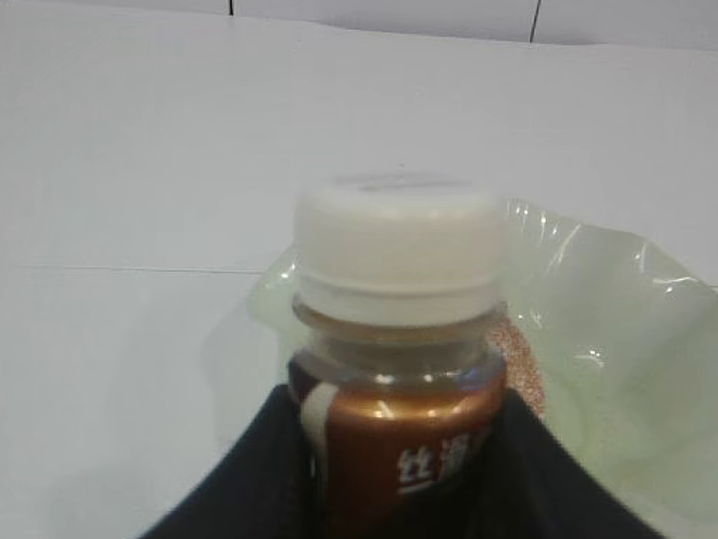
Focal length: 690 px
camera to the point at x=413, y=341 distance pls
In cm, please. Round it. Write numbers in words. Answer: nine centimetres
Find the depth of the point at x=297, y=401. In cm, please. Round it. Write numbers in words. Answer: eleven centimetres
Range to the point at x=207, y=157 (cm)? Round it. Write numbers in words. Answer: fifty-three centimetres
How far is the point at x=229, y=268 from me, looking through this camera (cm)? Round it. Write numbers in words. Answer: forty-one centimetres
The point at x=580, y=164 is how far from the camera (cm)? Round it. Write numbers in words. Answer: fifty-eight centimetres
